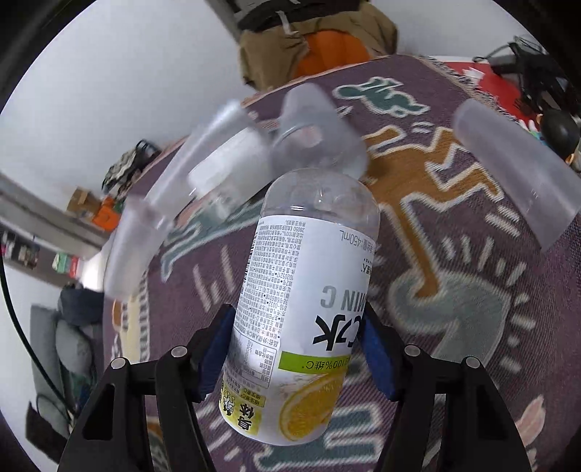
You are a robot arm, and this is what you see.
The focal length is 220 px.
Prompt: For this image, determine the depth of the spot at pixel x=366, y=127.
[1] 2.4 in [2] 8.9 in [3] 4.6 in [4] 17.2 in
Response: 2

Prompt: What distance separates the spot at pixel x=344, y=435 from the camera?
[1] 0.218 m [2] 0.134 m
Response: 2

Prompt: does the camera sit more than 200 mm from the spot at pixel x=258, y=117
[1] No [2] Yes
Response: 2

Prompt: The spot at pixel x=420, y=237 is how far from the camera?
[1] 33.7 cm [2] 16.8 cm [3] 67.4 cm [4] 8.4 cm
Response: 2

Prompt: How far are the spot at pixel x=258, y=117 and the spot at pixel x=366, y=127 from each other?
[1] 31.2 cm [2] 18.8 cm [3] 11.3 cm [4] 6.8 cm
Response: 2

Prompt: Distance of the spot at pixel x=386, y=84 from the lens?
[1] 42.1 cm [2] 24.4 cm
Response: 2

